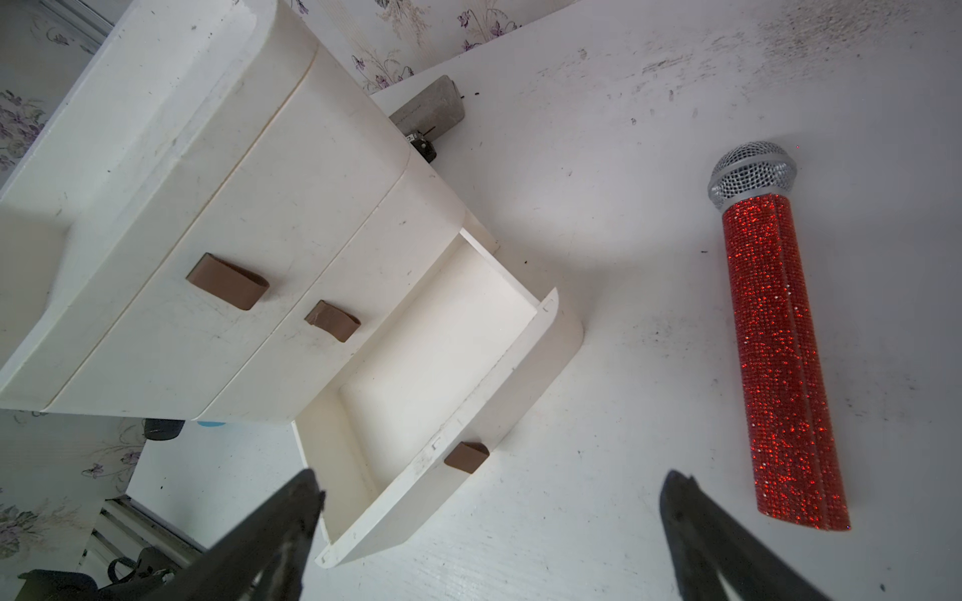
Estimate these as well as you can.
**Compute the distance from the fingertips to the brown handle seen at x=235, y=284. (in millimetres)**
200 millimeters

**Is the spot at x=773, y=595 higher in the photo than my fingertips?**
no

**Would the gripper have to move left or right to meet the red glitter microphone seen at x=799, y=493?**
right

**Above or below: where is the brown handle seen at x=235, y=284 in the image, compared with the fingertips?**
above

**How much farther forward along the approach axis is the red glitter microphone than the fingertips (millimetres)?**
57 millimeters

